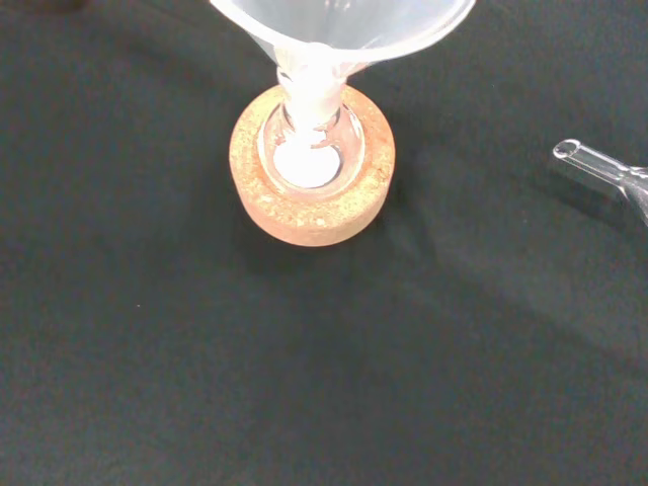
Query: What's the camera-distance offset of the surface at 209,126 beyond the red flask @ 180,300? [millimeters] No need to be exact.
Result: Not found
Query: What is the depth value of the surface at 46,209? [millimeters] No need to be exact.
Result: 312
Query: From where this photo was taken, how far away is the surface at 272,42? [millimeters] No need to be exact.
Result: 175
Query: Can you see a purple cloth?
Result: No
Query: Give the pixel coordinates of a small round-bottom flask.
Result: 309,149
